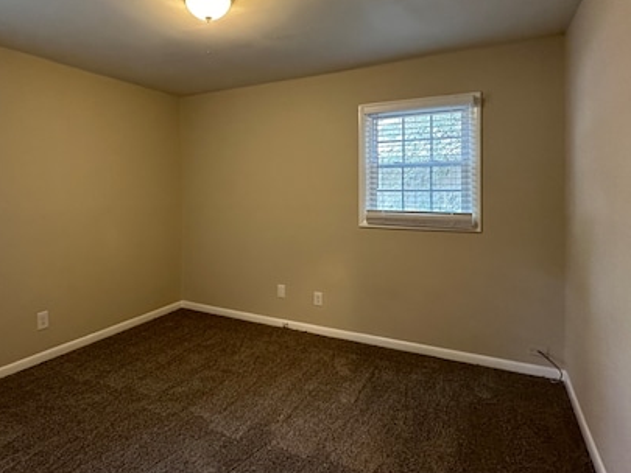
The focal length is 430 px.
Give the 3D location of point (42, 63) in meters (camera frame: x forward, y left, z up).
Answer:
(2.92, 2.14, 1.36)

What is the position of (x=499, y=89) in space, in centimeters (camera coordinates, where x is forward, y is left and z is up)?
(332, -132, 111)

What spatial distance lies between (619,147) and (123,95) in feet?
12.0

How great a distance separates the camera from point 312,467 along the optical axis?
7.41 feet

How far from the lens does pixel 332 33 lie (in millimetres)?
2811

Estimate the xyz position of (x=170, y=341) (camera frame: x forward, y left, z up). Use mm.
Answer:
(3747, 1306, -918)

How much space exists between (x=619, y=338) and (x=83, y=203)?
3585mm

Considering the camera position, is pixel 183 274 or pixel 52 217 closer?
pixel 52 217

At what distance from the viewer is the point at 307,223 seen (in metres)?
4.07

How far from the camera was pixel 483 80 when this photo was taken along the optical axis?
334 cm

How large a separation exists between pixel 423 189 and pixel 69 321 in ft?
10.3

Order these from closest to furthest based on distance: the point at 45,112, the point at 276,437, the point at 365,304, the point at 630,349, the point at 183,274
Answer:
the point at 630,349
the point at 276,437
the point at 45,112
the point at 365,304
the point at 183,274

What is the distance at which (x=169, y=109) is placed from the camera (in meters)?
4.33

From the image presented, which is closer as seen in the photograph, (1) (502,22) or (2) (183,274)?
(1) (502,22)

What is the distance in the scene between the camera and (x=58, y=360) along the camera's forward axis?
10.6 feet

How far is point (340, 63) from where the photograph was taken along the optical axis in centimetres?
352

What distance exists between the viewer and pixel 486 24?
2829mm

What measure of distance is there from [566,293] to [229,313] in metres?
2.89

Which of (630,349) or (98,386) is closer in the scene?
(630,349)

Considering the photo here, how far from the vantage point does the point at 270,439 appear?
8.07 ft

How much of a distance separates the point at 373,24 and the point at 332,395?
2422 millimetres

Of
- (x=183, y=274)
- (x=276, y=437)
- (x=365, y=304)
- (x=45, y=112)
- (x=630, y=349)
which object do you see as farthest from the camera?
(x=183, y=274)

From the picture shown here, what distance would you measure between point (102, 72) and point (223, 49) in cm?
125
